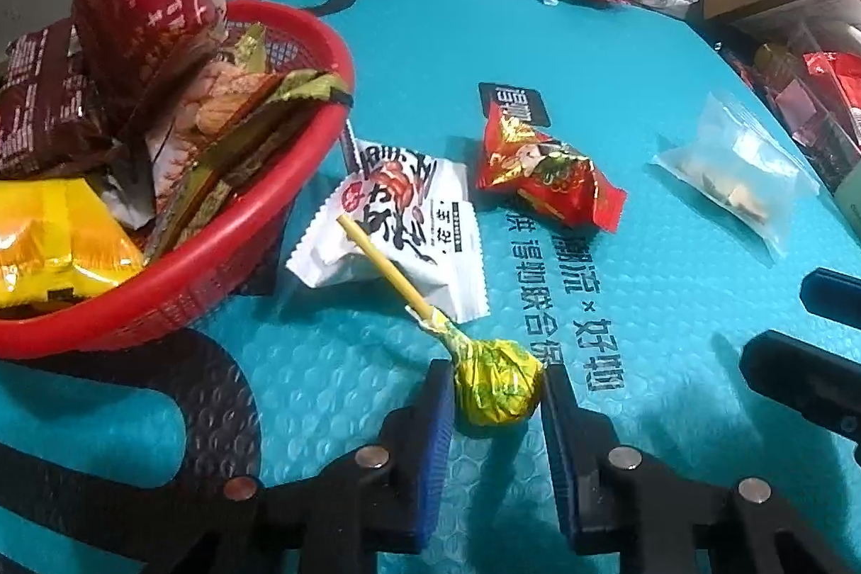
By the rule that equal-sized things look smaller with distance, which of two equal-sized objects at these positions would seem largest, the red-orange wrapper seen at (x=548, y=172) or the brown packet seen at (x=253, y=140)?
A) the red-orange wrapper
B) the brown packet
B) the brown packet
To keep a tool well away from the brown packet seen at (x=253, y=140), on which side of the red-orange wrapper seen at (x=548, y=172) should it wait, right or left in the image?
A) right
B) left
A) right
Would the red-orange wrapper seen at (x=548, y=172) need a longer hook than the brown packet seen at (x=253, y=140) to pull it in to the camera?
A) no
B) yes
B) yes
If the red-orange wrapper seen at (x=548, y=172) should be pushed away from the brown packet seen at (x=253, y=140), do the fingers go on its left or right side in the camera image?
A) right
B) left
B) left
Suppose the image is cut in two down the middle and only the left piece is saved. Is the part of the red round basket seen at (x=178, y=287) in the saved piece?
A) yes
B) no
A) yes
